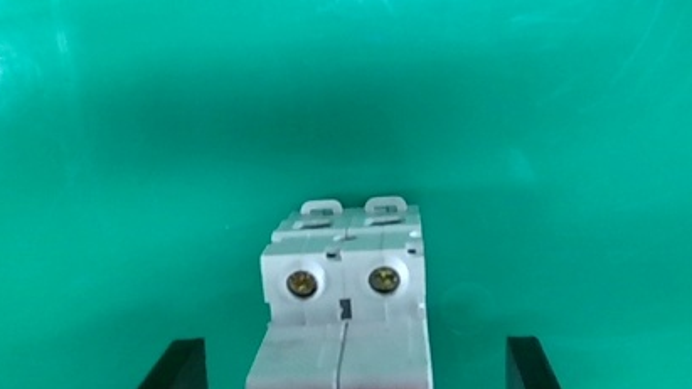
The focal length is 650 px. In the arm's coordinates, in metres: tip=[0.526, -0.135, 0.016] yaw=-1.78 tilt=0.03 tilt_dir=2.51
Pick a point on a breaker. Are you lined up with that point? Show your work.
Breaker: at (340, 364)
Where the gripper would land: (355, 361)
Error right in the image ≈ 0.000 m
Error up in the image ≈ 0.016 m
Image right, in the arm's axes = (cos(yaw), sin(yaw)) = (cos(-1.78), sin(-1.78)) = (-0.208, -0.978)
Image up, in the arm's axes = (-sin(yaw), cos(yaw)) = (0.978, -0.208)
Move = error right · image right + error up · image up = 0.000 · (-0.208, -0.978) + 0.016 · (0.978, -0.208) = (0.016, -0.003) m
New position = tip + move = (0.526, -0.135) + (0.016, -0.003) = (0.542, -0.138) m
Distance to move = √(0.016² + (-0.003)²) = 0.016 m
Lined up (within 0.02 m)? 0.016 < 0.02, so yes
